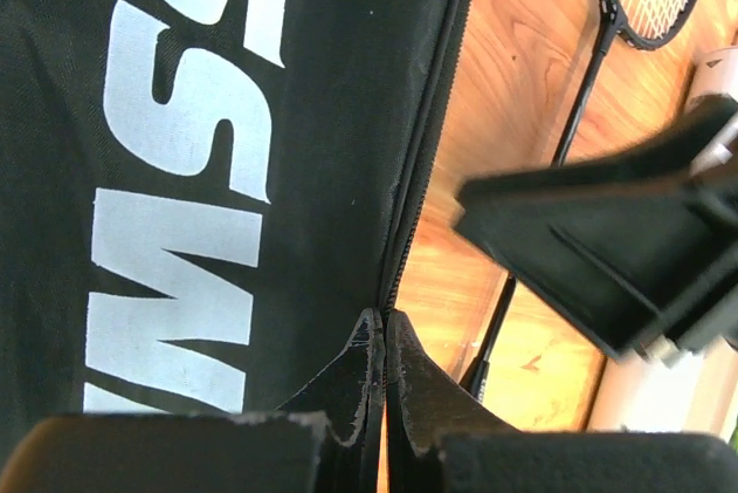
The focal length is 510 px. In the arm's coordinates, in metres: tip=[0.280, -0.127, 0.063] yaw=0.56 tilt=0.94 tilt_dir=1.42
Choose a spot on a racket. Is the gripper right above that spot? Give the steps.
Racket: at (647, 2)
Spot straight below the gripper: (288, 281)
Offset right in the image ~ 0.280 m
Offset up in the image ~ 0.145 m
Image right, in the arm's axes = (cos(yaw), sin(yaw)) = (cos(0.56), sin(0.56)) = (0.847, 0.531)
Image up, in the arm's axes = (-sin(yaw), cos(yaw)) = (-0.531, 0.847)
Move = offset right * image right + offset up * image up = 0.280 * (0.847, 0.531) + 0.145 * (-0.531, 0.847) = (0.160, 0.271) m
Target = tip + move = (0.280, -0.127) + (0.160, 0.271) = (0.440, 0.144) m
Length of the move = sqrt(0.160**2 + 0.271**2) = 0.315 m
Lined up (within 0.02 m)? 0.315 >= 0.02, so no
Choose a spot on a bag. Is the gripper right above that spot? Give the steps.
Bag: at (161, 131)
Spot straight below the gripper: (288, 281)
Offset right in the image ~ -0.042 m
Offset up in the image ~ 0.052 m
Image right, in the arm's axes = (cos(yaw), sin(yaw)) = (cos(0.56), sin(0.56)) = (0.847, 0.531)
Image up, in the arm's axes = (-sin(yaw), cos(yaw)) = (-0.531, 0.847)
Move = offset right * image right + offset up * image up = -0.042 * (0.847, 0.531) + 0.052 * (-0.531, 0.847) = (-0.063, 0.022) m
Target = tip + move = (0.280, -0.127) + (-0.063, 0.022) = (0.217, -0.105) m
Length of the move = sqrt((-0.063)**2 + 0.022**2) = 0.067 m
Lined up (within 0.02 m)? 0.067 >= 0.02, so no
